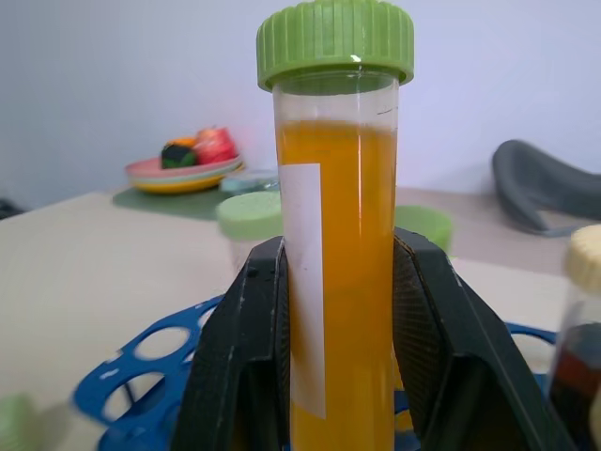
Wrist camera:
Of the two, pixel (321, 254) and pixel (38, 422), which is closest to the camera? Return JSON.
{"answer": "pixel (321, 254)"}
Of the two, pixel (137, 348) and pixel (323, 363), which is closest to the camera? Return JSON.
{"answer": "pixel (323, 363)"}
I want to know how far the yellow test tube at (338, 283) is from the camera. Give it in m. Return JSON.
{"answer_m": 0.076}
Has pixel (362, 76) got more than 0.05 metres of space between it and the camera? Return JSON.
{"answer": true}
